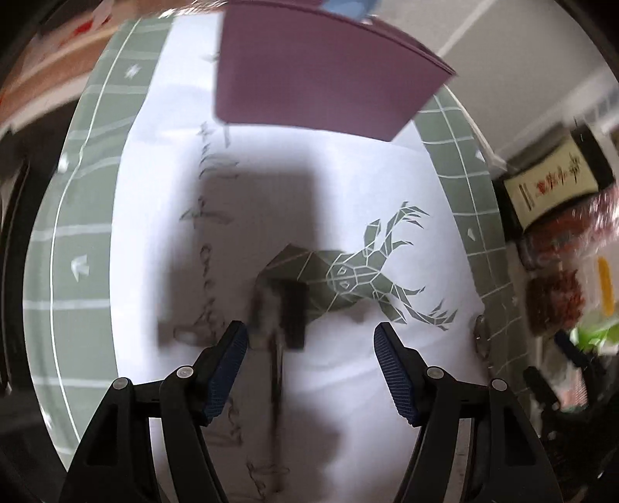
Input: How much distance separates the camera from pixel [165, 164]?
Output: 0.131m
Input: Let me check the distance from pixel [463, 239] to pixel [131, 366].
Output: 0.297m
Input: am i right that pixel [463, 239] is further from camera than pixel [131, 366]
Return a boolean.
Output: True
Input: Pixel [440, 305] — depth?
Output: 0.174m
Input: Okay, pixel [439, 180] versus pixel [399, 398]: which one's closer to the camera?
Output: Pixel [399, 398]
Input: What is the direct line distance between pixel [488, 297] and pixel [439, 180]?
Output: 0.140m
